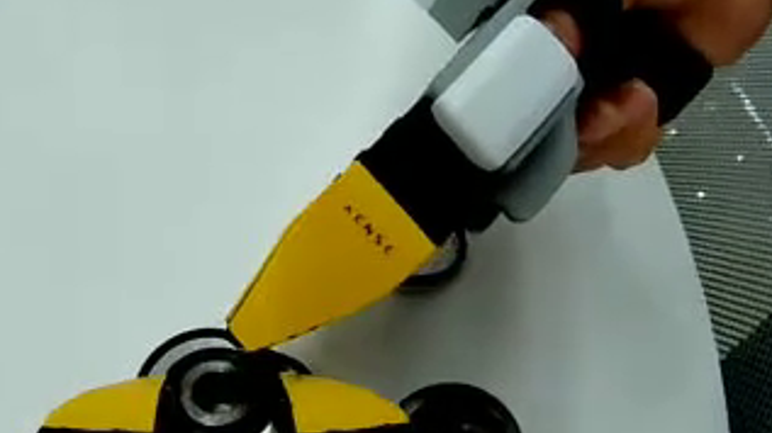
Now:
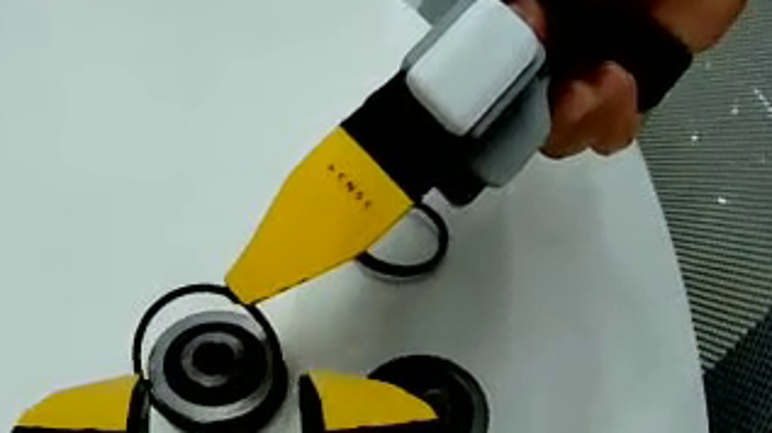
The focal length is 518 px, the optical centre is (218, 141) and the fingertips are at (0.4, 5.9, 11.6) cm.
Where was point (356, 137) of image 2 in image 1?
[375, 172]
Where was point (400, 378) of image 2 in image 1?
[423, 412]
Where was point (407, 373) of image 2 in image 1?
[443, 407]
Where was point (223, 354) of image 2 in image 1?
[225, 389]
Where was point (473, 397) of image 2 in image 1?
[508, 430]
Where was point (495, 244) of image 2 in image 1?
[509, 257]
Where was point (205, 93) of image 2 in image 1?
[194, 80]
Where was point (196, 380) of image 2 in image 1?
[197, 420]
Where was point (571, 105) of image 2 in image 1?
[595, 126]
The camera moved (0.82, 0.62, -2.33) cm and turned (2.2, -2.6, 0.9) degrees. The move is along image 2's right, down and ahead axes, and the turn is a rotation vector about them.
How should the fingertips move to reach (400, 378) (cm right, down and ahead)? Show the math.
Same point in image 1: (423, 412)
Lens distortion: too large to triangulate
Depth by eye ≈ 13.5 cm
Right of the camera ≈ 5.4 cm
Down from the camera ≈ 7.0 cm
Offset = (right, down, depth) − fingertips = (5.4, 7.0, 13.5) − (0.4, 5.9, 11.6) = (5.0, 1.1, 1.9) cm
Would the fingertips close on that exact spot? no
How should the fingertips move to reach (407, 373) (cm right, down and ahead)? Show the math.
Same point in image 1: (443, 407)
Lens distortion: too large to triangulate
Depth by eye ≈ 13.7 cm
Right of the camera ≈ 5.7 cm
Down from the camera ≈ 7.0 cm
Offset = (right, down, depth) − fingertips = (5.7, 7.0, 13.7) − (0.4, 5.9, 11.6) = (5.3, 1.1, 2.1) cm
Would the fingertips close on that exact spot? no
